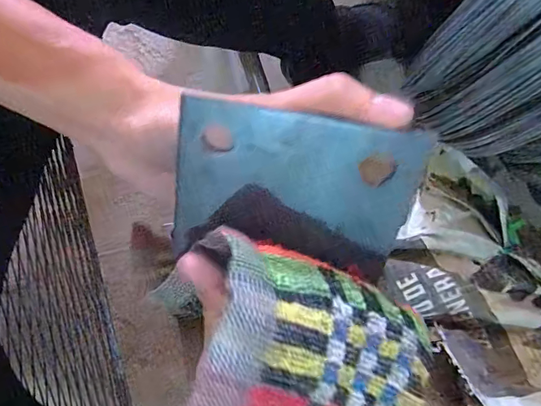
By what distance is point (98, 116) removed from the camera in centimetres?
19.7

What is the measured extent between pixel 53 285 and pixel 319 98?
366 millimetres

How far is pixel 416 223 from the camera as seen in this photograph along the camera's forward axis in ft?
1.72

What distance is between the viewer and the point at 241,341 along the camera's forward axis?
5.42 inches

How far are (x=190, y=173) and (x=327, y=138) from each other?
0.198ft

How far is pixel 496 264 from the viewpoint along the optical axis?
0.54 m

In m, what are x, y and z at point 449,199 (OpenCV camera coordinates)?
(0.226, -0.005, 0.551)

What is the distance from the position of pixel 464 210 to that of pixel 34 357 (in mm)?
537

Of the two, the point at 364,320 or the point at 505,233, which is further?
the point at 505,233

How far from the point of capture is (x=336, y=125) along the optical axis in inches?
6.61

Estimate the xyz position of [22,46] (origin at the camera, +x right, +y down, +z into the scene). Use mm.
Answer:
(-116, -73, 190)

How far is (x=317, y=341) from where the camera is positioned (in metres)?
0.15

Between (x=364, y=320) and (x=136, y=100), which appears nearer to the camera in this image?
(x=364, y=320)

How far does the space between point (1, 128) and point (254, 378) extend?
406 mm

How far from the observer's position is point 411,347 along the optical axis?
0.17 metres

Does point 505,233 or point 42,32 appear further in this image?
point 505,233

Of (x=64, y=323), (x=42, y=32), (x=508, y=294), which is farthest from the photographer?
(x=508, y=294)

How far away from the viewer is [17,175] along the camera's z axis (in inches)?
17.07

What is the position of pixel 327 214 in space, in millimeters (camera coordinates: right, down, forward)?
(25, 5, 187)

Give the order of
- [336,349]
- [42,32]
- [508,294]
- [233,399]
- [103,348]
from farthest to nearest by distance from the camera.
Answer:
[508,294] → [103,348] → [42,32] → [336,349] → [233,399]

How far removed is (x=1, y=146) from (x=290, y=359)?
408 mm

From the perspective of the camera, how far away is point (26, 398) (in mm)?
427

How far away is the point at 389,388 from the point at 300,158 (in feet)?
0.32
